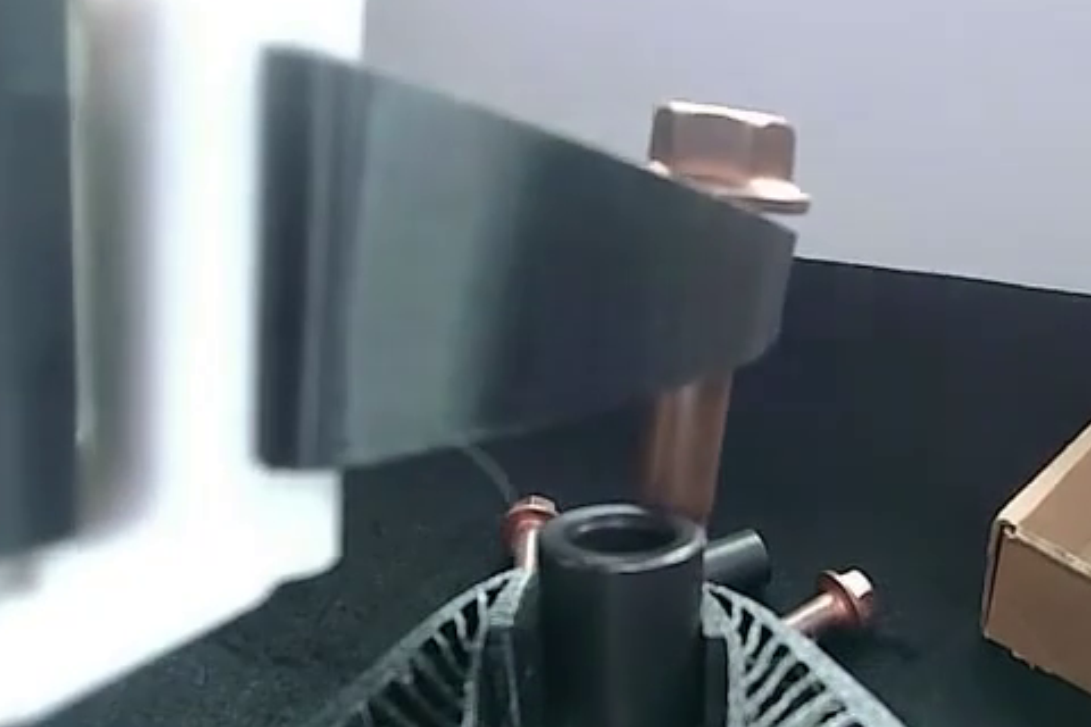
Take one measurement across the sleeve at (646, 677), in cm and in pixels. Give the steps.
Real size ≈ 1.9 cm
Endpoints: (542, 676), (703, 679)
Apparent size = √((703 - 542)² + (679 - 676)²) = 161 px
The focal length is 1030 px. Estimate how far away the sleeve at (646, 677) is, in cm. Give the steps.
Distance = focal length · real size / apparent size = 1030 · 1.9 / 161 = 12.2 cm
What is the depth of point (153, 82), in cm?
6.2
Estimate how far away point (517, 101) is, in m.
0.521
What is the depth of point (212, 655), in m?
0.301
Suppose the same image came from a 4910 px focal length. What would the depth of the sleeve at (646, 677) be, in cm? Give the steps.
Distance = focal length · real size / apparent size = 4910 · 1.9 / 161 = 57.9 cm
